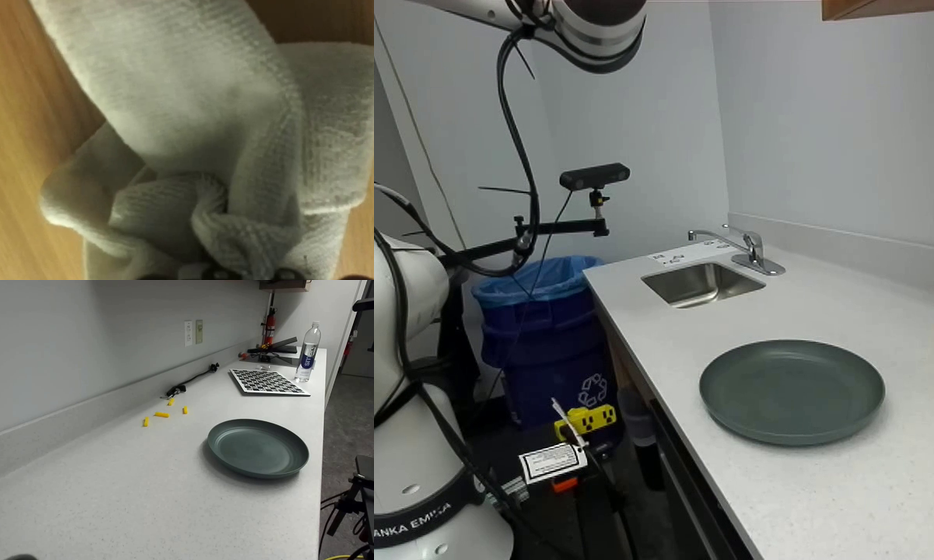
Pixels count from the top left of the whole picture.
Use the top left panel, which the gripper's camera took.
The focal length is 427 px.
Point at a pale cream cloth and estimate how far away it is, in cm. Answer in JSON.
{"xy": [198, 101], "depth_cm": 15.0}
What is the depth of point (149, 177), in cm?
17.0
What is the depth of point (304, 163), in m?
0.150
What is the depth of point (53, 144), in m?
0.192
